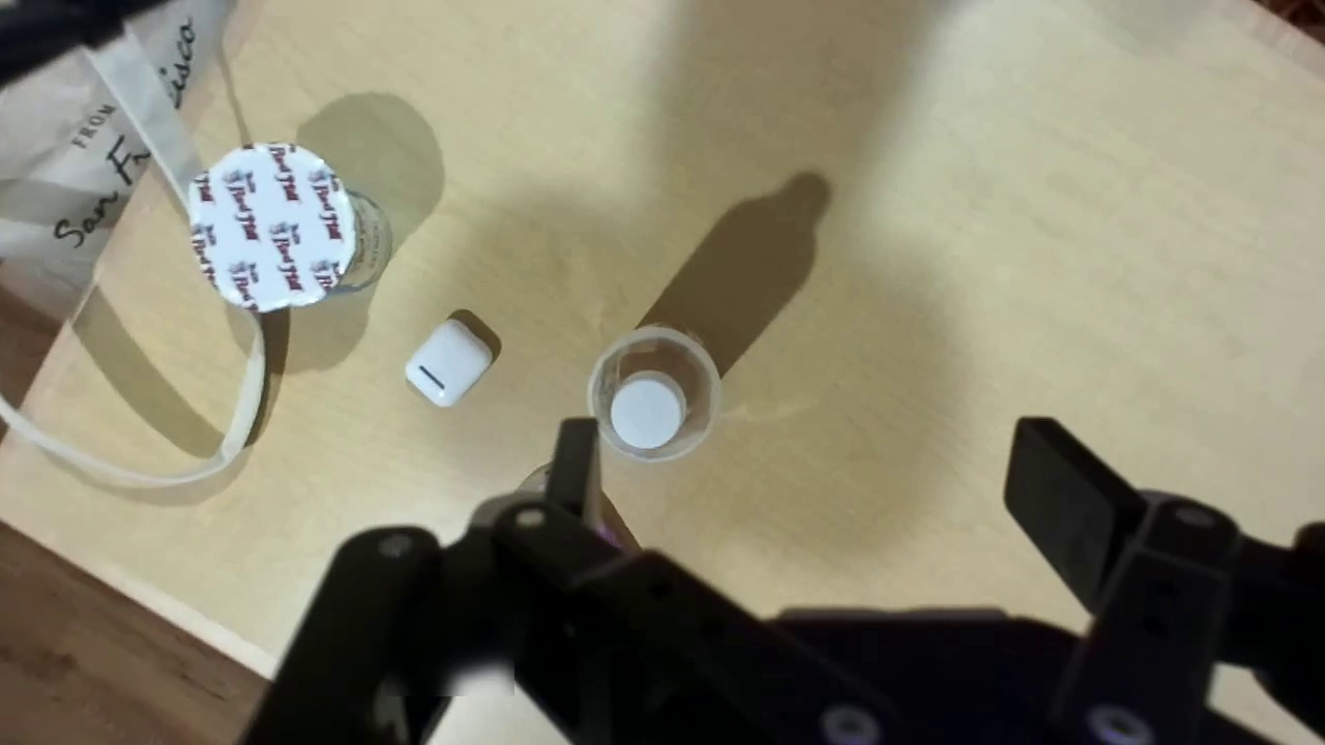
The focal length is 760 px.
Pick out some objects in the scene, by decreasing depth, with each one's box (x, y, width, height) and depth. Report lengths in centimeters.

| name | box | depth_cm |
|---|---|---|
| white tote bag | [0, 0, 265, 487] | 52.1 |
| clear plastic bottle | [588, 326, 132, 135] | 31.7 |

